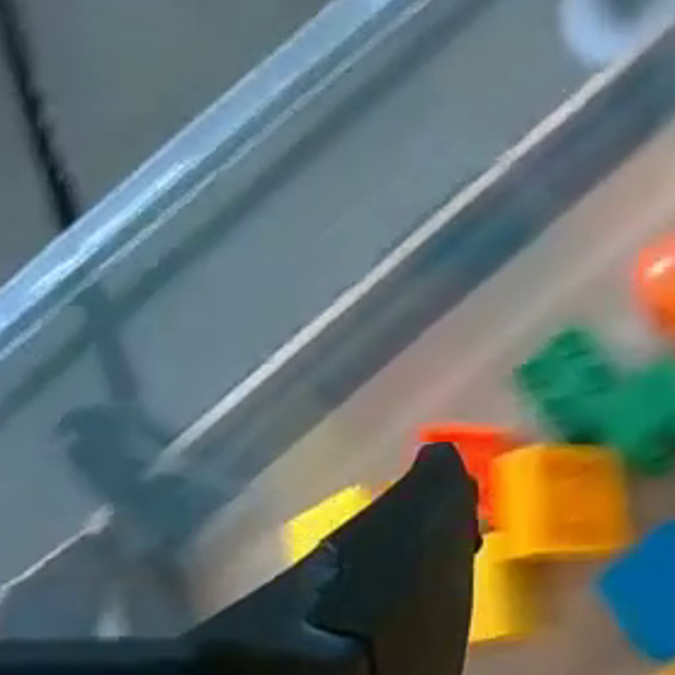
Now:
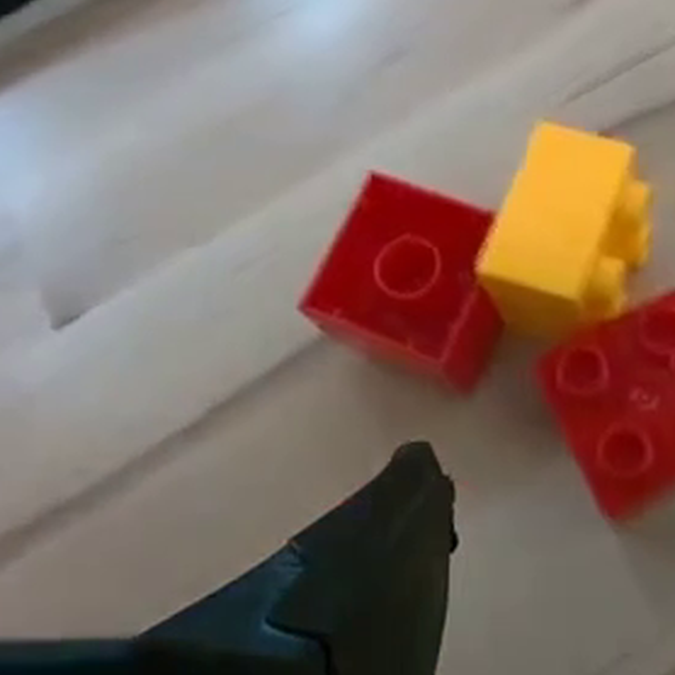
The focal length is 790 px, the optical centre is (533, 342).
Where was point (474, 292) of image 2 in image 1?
out of view
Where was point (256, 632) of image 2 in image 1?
on the gripper
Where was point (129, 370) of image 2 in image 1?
out of view
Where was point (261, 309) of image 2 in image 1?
out of view
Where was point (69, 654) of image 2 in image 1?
on the gripper
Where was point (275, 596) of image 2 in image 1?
on the gripper
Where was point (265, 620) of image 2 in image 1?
on the gripper
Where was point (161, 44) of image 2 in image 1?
out of view
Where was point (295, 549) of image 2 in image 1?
on the gripper
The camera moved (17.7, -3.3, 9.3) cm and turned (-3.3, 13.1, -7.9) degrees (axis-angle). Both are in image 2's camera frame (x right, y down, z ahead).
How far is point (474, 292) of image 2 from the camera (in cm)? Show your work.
Same point in image 1: out of view, so can't triangulate
Estimated depth ≈ 14.5 cm
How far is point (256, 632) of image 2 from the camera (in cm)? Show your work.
Same point in image 1: it moves with the camera, so can't triangulate
Estimated depth ≈ 5.9 cm
